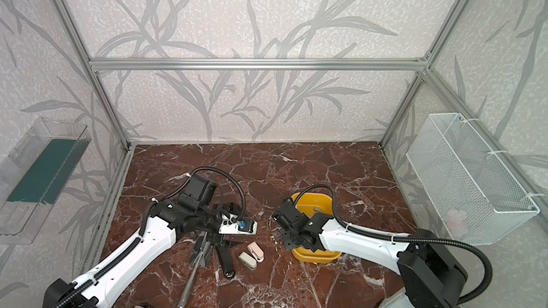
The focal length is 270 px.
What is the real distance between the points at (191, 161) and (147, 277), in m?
0.497
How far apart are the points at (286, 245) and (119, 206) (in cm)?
64.4
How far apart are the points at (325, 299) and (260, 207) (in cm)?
36.9
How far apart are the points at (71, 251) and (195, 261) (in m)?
0.416
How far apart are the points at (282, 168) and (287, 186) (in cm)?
9.8
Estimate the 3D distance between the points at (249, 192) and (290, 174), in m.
0.194
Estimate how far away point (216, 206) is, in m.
0.728
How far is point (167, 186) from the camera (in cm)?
108.8
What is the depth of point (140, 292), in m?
0.838
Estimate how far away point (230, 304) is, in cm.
81.3
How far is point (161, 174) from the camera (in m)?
1.128
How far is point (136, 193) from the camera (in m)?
1.068
